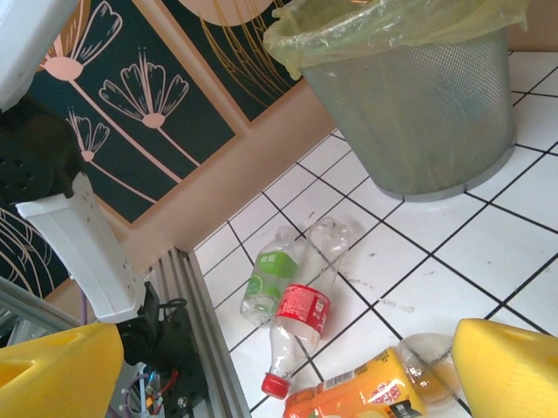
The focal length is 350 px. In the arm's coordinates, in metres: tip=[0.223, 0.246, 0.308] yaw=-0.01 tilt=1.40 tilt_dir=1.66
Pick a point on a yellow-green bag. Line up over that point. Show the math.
Yellow-green bag: pixel (383, 26)
Going straight down, the gripper lands: below the picture
Offset right in the picture ≈ 0.093 m
Offset up in the picture ≈ 0.295 m
Picture right, in the arm's axes = (cos(yaw), sin(yaw)) = (cos(-0.01), sin(-0.01)) = (1.000, -0.010)
Picture up, in the arm's axes = (-sin(yaw), cos(yaw)) = (0.010, 1.000)
Move = offset right × picture right + offset up × picture up = 0.093 × (1.000, -0.010) + 0.295 × (0.010, 1.000) = (0.096, 0.294) m
Target = tip + move = (0.223, 0.246) + (0.096, 0.294) = (0.319, 0.540) m
Length of the move = √(0.096² + 0.294²) = 0.309 m
Lined up before moving (within 0.02 m)? 0.309 ≥ 0.02, so no
